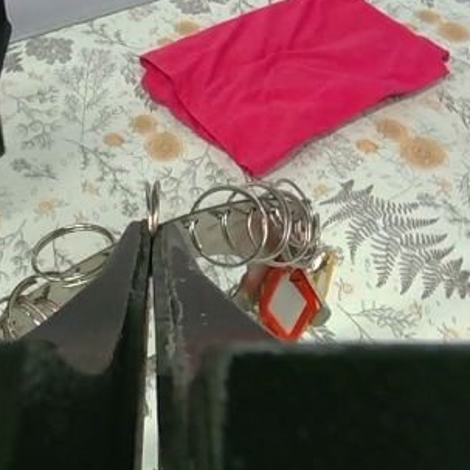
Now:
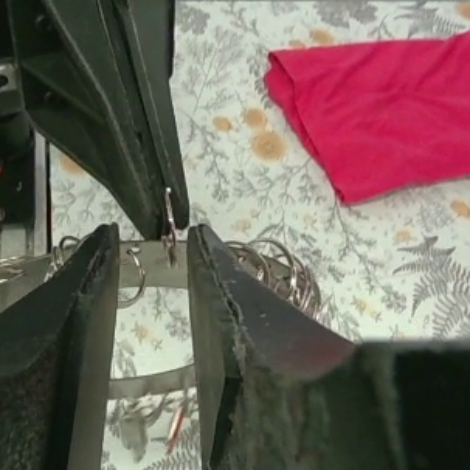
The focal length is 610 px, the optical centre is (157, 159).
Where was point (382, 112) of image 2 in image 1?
[264, 79]
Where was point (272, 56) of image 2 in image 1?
[143, 60]
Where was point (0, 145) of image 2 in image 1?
out of view
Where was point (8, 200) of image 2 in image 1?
out of view
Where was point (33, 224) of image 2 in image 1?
out of view
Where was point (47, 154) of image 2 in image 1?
out of view
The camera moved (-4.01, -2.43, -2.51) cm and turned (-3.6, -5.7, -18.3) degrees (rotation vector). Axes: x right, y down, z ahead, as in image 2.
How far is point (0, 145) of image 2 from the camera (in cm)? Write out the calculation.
In image 1: out of view, so can't triangulate
Depth ≈ 58.2 cm
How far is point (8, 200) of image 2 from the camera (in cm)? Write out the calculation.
In image 1: out of view, so can't triangulate
Depth ≈ 57.2 cm
